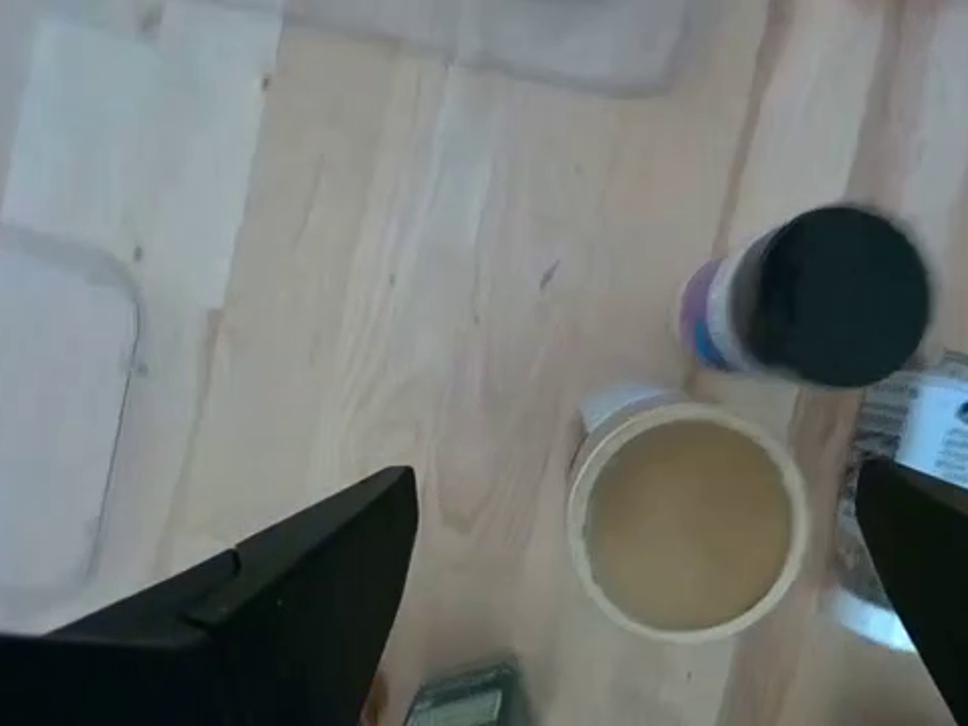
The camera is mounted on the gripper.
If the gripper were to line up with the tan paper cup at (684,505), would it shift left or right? Right.
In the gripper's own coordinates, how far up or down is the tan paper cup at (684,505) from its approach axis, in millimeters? Down by 26 millimeters.
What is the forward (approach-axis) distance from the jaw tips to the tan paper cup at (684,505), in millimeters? 36 millimeters.
